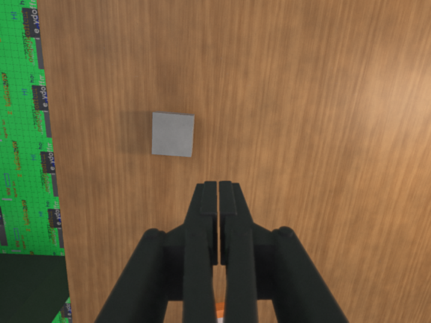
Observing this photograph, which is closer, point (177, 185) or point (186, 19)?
point (186, 19)

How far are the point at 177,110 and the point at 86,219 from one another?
244mm

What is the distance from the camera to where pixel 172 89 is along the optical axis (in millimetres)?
346

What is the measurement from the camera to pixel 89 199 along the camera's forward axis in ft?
1.27

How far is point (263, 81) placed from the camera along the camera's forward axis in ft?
1.14

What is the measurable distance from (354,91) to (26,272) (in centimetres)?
171.2

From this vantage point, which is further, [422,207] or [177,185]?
[422,207]

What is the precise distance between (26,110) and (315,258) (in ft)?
4.76

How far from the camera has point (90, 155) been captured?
1.210ft

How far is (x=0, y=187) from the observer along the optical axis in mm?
1307

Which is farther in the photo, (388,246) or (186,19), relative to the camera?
(388,246)

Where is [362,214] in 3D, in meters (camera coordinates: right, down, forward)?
(0.260, 0.094, 0.415)

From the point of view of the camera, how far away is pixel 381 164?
390 mm

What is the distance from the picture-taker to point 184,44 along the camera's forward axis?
33.1cm

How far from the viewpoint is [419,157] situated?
0.39 metres

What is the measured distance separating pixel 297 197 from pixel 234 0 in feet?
1.03

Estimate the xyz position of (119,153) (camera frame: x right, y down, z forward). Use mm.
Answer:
(-151, -13, 370)
